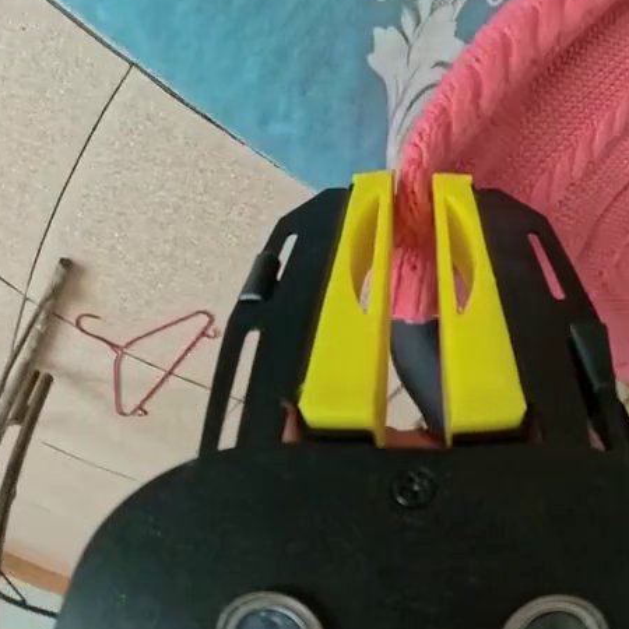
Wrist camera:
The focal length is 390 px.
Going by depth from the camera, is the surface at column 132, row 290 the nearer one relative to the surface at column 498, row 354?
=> no
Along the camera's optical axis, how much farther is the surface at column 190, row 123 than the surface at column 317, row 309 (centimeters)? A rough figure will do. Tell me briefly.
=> Around 52 cm, I think.
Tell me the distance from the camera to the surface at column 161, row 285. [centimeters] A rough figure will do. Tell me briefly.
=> Somewhere near 81 cm.
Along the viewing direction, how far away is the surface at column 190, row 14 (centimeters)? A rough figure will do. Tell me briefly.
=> About 15 cm from the camera.
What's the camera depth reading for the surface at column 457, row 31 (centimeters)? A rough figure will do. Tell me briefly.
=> Approximately 16 cm.
